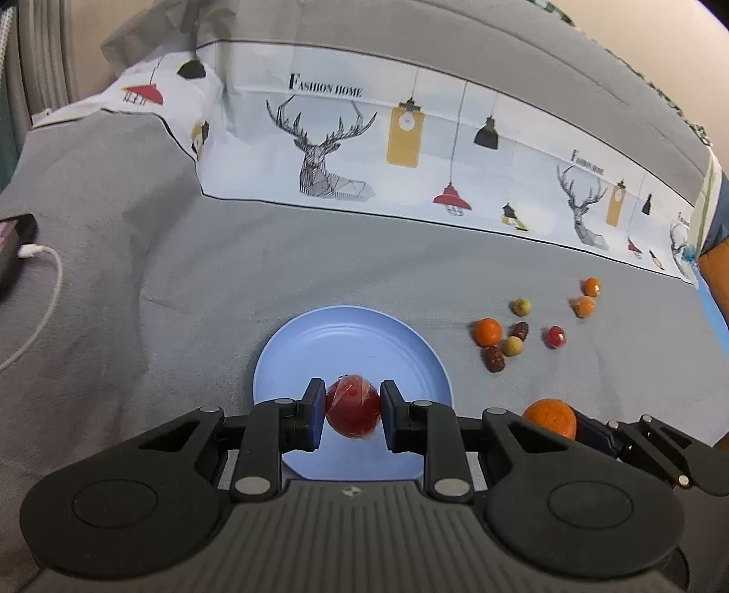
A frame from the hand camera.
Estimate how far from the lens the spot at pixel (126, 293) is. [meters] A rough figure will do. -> 0.26 m.
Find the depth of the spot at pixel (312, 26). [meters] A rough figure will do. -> 0.41 m.
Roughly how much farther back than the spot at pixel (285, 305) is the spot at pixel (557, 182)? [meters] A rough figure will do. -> 0.24 m.
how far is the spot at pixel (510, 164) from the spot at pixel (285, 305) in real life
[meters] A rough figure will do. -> 0.53 m.
